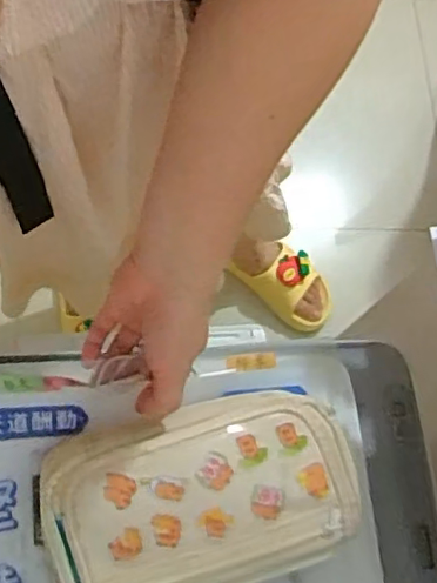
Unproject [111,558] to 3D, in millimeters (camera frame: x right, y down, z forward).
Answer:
(-72, 175, 452)

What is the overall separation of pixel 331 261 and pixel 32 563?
149.3 centimetres

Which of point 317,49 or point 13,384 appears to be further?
point 13,384

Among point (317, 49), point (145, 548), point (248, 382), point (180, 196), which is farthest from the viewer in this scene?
point (248, 382)

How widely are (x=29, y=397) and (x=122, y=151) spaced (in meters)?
0.197

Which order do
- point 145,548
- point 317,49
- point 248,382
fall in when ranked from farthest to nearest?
point 248,382 → point 145,548 → point 317,49

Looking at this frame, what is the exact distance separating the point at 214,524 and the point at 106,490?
75 mm

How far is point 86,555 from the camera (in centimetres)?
44.8

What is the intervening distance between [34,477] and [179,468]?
115 mm

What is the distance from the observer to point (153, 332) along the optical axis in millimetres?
426

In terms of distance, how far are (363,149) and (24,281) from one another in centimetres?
127.3

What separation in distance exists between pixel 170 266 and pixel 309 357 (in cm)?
21.7

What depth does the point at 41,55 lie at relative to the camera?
0.378 meters

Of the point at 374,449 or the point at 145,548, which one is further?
the point at 374,449

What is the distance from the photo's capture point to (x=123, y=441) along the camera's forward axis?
0.463 m

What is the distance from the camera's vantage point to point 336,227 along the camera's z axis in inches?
73.91

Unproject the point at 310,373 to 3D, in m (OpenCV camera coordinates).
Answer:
(0.074, 0.066, 0.571)

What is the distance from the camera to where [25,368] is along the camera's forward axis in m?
0.481

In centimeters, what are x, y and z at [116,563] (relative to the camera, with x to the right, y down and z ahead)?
(-6.8, 17.8, 45.2)

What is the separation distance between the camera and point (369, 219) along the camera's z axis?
1.797 m

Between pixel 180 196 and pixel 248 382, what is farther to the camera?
pixel 248 382

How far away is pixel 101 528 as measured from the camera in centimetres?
44.9

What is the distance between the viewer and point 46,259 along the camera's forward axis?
2.174 feet
